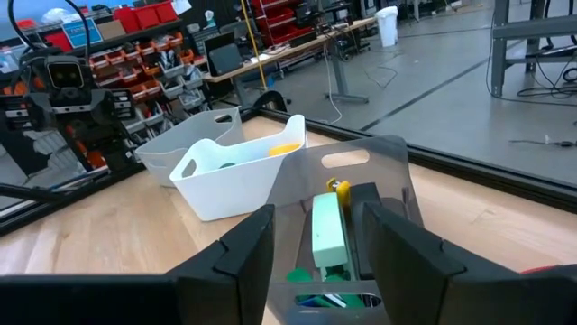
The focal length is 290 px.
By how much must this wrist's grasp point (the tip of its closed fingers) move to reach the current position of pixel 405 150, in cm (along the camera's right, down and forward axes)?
(11.0, -3.3, 19.5)

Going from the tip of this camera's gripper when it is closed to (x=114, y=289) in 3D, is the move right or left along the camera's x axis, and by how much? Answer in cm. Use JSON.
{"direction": "left", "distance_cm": 3.2}

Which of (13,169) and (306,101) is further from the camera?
(13,169)

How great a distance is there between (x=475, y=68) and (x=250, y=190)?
139.44 inches

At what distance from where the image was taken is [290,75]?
5.046 metres

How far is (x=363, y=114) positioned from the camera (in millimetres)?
2809

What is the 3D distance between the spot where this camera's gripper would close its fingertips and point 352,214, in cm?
16.7

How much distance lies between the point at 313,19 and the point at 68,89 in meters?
3.019

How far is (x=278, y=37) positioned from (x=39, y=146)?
384.0cm

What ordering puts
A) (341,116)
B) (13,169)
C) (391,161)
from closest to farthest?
1. (391,161)
2. (341,116)
3. (13,169)

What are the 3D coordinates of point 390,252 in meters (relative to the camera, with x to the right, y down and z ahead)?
(0.028, 0.025, 0.082)

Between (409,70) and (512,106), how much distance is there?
60.52 inches

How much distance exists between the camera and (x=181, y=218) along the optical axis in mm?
456

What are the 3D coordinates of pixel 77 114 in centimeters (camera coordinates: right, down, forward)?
(-36.2, -8.5, 49.2)

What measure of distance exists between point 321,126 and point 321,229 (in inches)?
13.87

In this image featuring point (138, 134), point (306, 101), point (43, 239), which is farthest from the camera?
point (306, 101)

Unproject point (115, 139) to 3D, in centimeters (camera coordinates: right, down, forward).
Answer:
(-39.6, -5.6, 66.0)

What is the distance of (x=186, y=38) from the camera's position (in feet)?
7.067

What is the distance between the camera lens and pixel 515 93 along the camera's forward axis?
236.5 cm

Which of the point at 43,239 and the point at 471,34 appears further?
the point at 471,34

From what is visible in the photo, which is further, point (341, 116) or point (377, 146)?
point (341, 116)

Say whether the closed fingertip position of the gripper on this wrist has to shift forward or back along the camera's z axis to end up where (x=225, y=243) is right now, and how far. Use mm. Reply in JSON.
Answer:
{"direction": "back", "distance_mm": 37}

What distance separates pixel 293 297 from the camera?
20.4 centimetres

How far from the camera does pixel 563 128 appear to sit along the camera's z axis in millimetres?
1805

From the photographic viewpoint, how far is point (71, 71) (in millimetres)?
492

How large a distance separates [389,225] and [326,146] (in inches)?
10.57

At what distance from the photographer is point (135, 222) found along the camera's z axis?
0.487m
